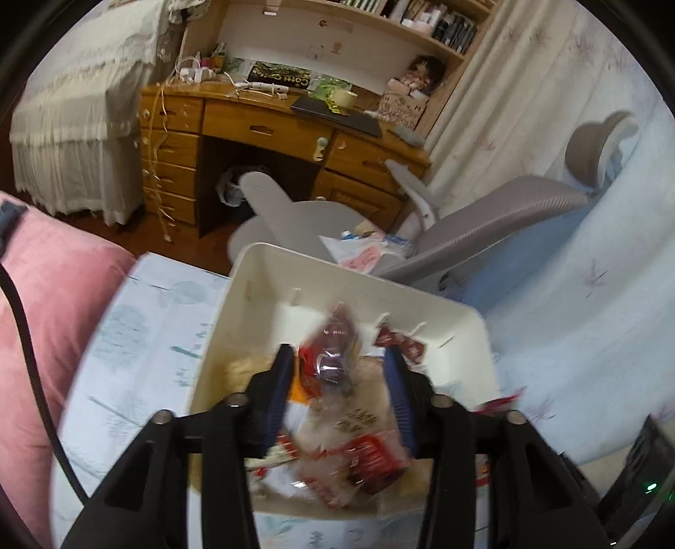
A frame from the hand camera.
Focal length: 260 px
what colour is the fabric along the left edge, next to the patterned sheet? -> It's pink.
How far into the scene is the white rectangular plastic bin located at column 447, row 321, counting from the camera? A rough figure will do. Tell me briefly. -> 343 millimeters from the camera.
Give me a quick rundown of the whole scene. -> A black two-fingered gripper is over a white plastic bin holding several wrapped packets, some of them red. The bin sits on a pale patterned surface, with pink fabric to the left and light curtains to the right. Behind it are a grey office chair and a wooden desk with drawers and a shelf above.
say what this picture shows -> A wrist camera view of a gripper above a bin of packaged items in a room with a desk and an office chair.
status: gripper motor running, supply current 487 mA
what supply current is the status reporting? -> 487 mA
